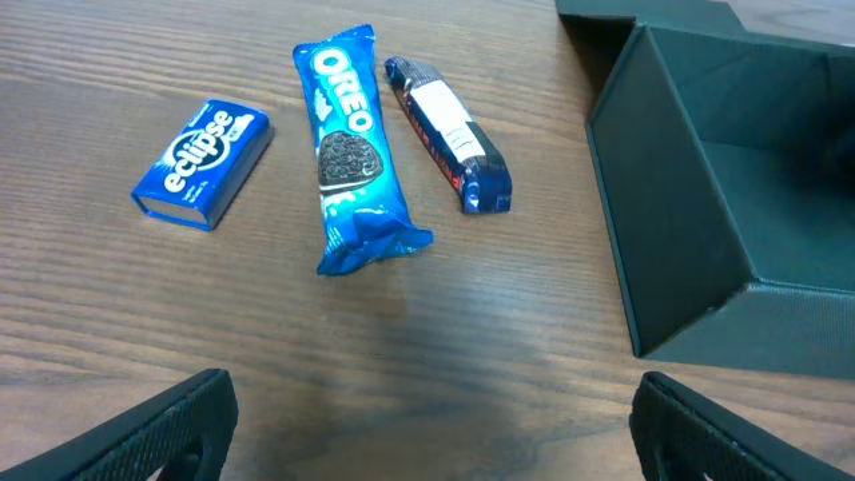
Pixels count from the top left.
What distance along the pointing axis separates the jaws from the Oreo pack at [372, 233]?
Around 11.4 centimetres

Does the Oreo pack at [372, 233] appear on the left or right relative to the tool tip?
Left

